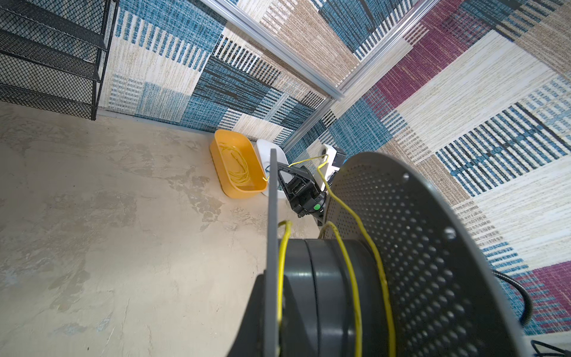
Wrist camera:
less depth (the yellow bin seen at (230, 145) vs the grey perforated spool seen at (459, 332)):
The grey perforated spool
